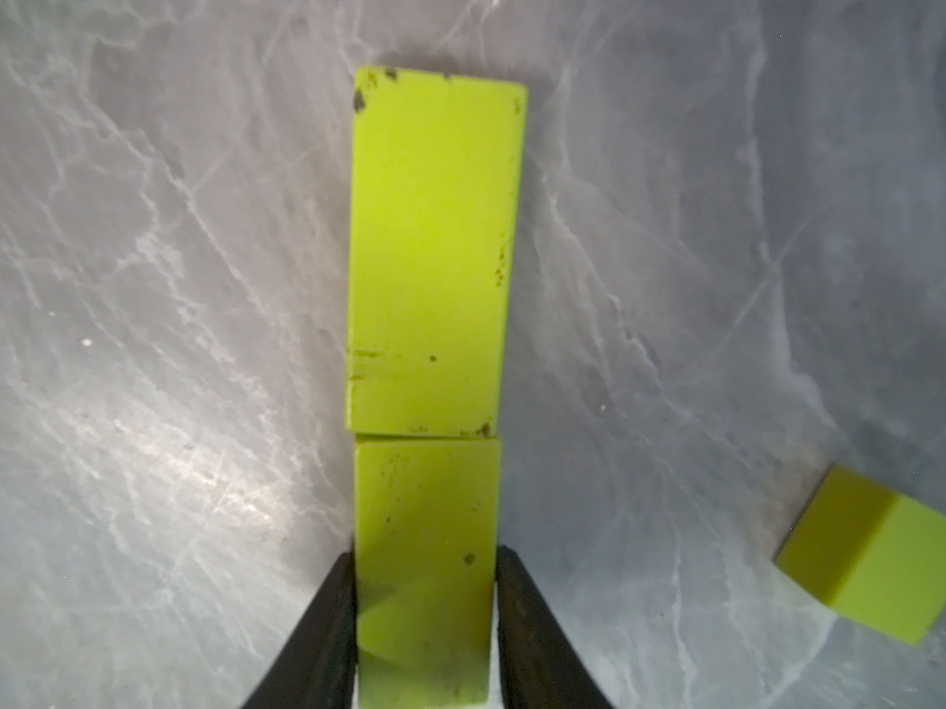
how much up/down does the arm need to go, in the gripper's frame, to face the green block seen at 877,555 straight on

The end-effector-frame vertical offset from the gripper line to the green block seen at 877,555 comes out to 0.2 inches up.

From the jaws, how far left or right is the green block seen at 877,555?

To line the gripper up with the green block seen at 877,555, it needs to move 4.1 inches to the right.

